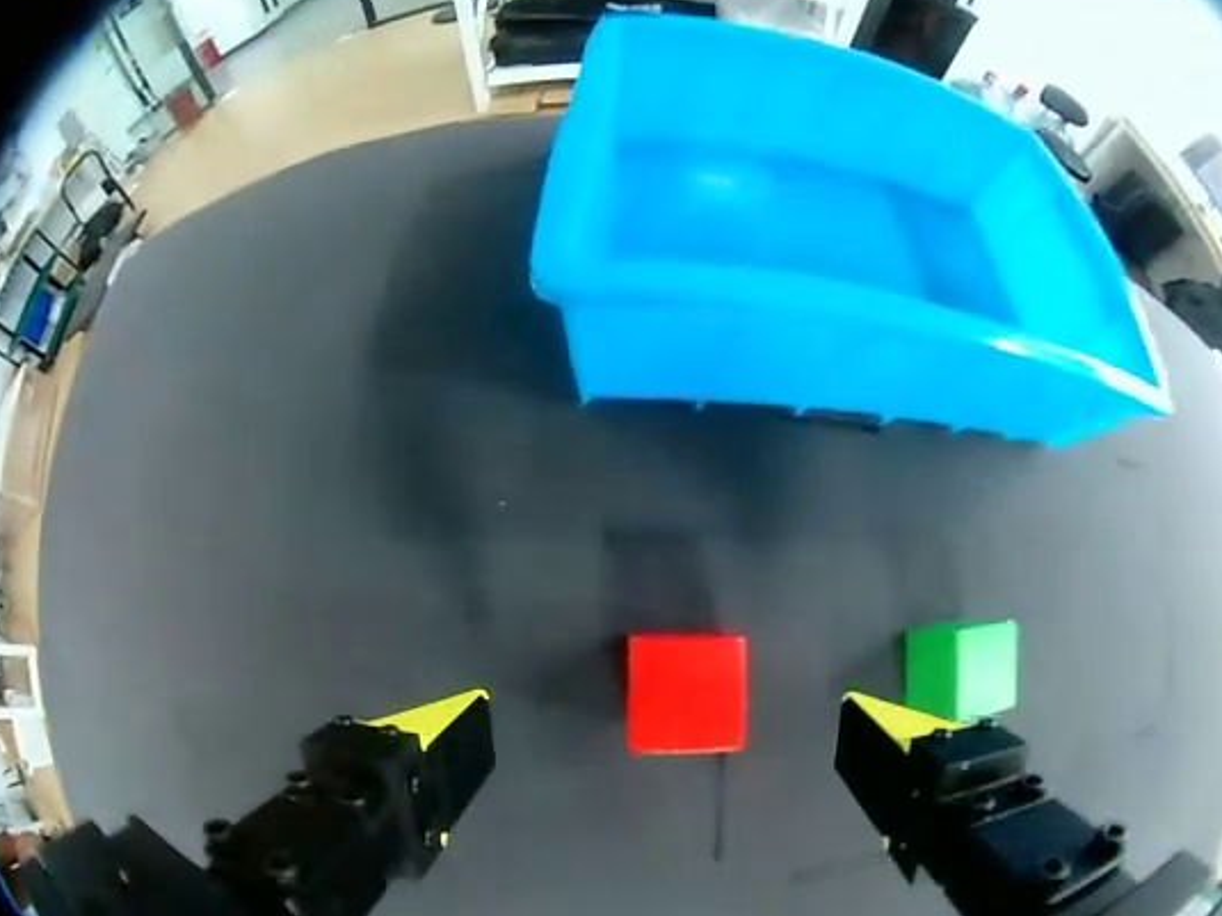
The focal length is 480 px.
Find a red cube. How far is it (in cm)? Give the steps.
Location: (684, 679)
Endpoints: (626, 694), (745, 694)
Size in the image = 745 - 626 = 119 px
Physical size: about 2.9 cm
Distance = focal length * physical size / size in the image = 480 * 2.9 / 119 = 11.7 cm
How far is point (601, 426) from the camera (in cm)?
15.2
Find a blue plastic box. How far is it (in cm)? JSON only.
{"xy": [786, 222], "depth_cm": 17.2}
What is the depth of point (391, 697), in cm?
12.8
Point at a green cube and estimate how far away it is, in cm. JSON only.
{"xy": [958, 663], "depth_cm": 11.9}
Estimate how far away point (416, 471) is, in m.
0.14
